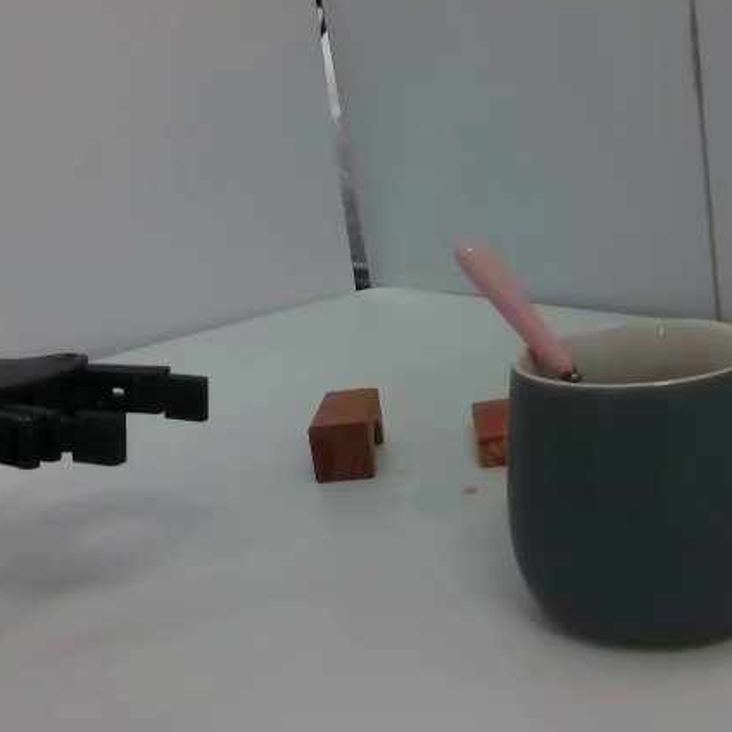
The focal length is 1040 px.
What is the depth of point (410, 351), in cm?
76.0
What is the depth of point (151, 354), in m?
0.881
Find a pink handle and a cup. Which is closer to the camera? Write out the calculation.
Pink handle: at (527, 318), depth ≈ 36.3 cm
Cup: at (655, 499), depth ≈ 31.3 cm
Comparison: 31.3 < 36.3
Closer to the camera: cup
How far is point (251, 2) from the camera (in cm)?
92.3
